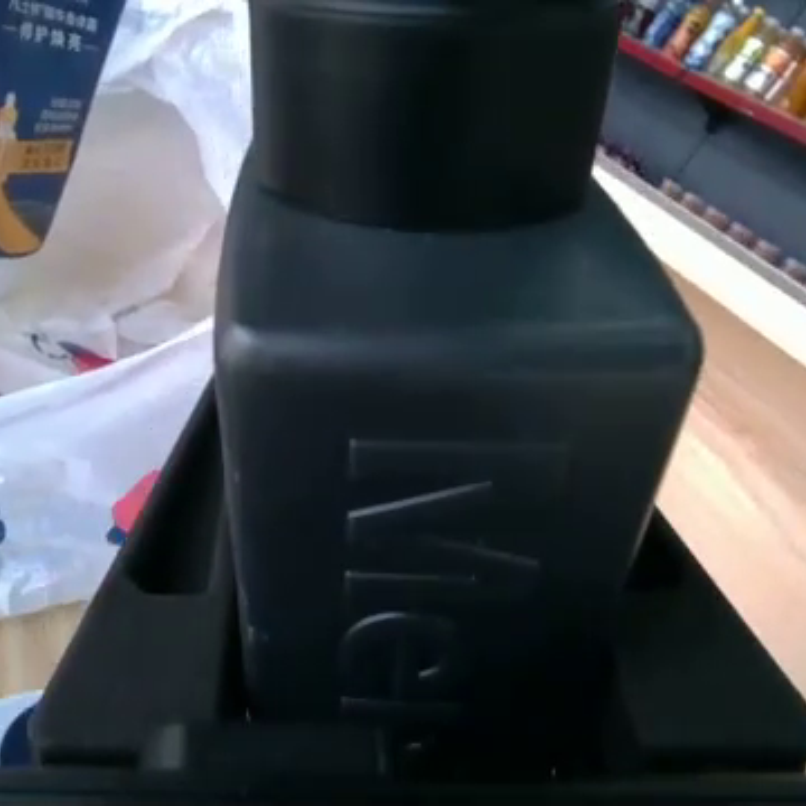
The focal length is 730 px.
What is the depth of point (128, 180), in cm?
38.0
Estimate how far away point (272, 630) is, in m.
0.07
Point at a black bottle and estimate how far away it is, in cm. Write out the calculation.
Position in the image: (457, 334)
Edges: (218, 385), (692, 385)
Span in pixels = 692 - 218 = 474 px
Physical span ~ 3.6 cm
Distance = focal length * physical span / span in pixels = 730 * 3.6 / 474 = 5.5 cm
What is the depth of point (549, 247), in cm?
6.2
